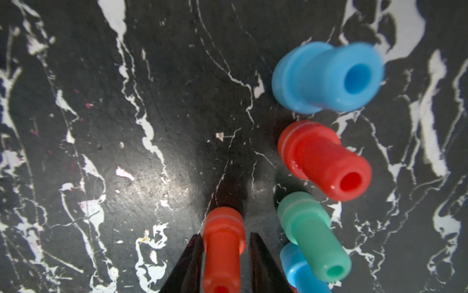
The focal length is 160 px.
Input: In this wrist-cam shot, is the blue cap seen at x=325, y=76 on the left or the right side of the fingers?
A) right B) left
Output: A
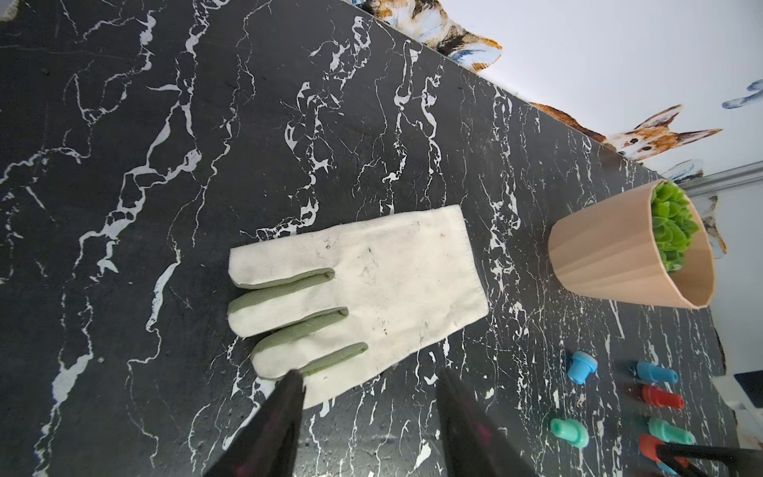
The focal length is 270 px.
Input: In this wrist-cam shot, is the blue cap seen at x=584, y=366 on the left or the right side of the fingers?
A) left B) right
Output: B
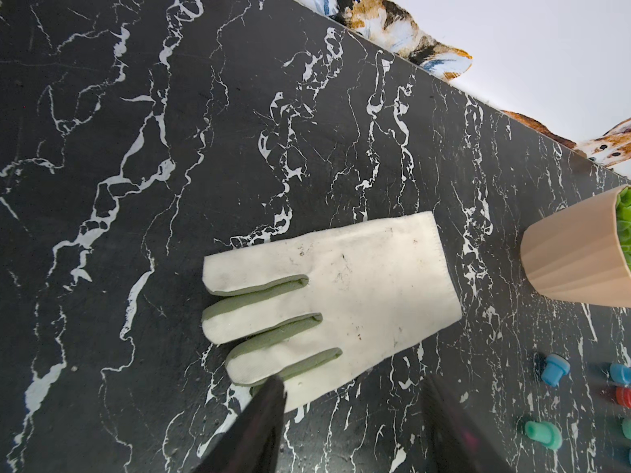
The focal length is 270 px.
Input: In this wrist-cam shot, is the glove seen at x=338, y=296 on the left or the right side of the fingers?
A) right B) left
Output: B
